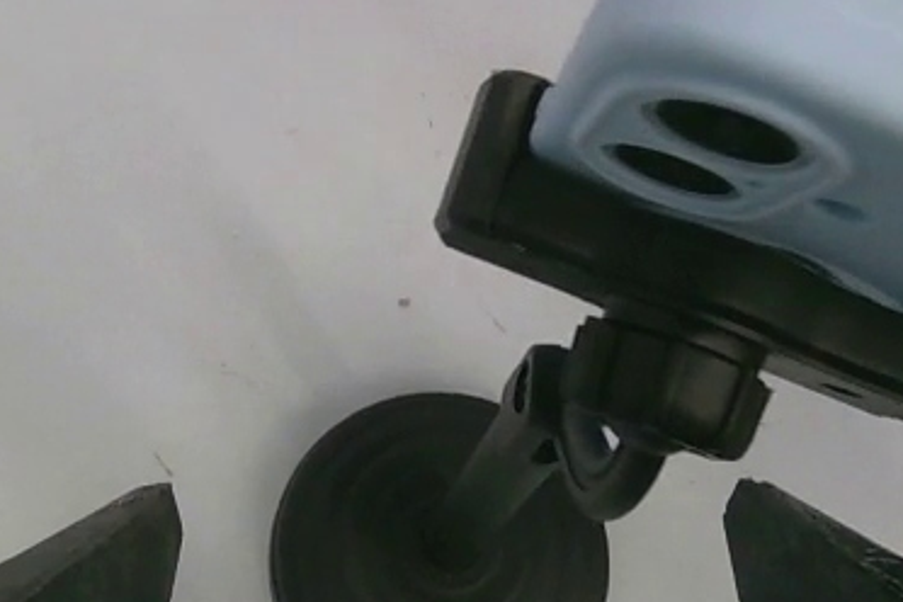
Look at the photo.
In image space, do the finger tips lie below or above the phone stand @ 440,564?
In the shot, the finger tips are above the phone stand @ 440,564.
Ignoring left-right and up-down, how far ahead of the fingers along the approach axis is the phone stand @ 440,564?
Around 6.5 cm to go.
